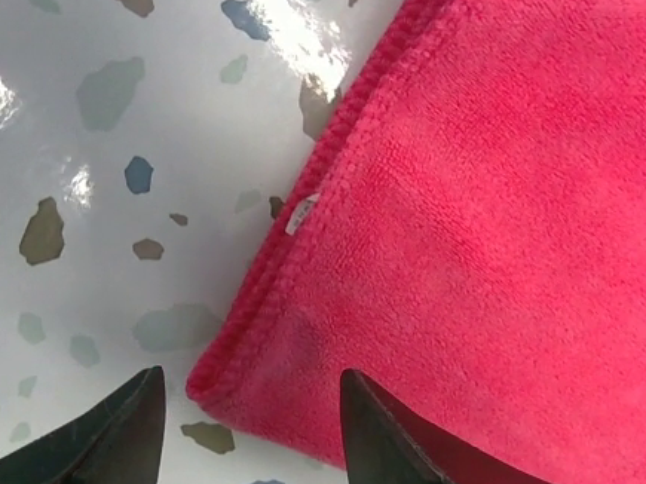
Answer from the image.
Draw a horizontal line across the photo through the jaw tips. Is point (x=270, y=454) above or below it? below
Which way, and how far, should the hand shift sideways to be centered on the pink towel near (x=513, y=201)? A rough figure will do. right: 7 centimetres
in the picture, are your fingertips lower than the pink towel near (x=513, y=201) yes
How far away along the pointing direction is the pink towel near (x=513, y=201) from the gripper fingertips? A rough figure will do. 4 centimetres
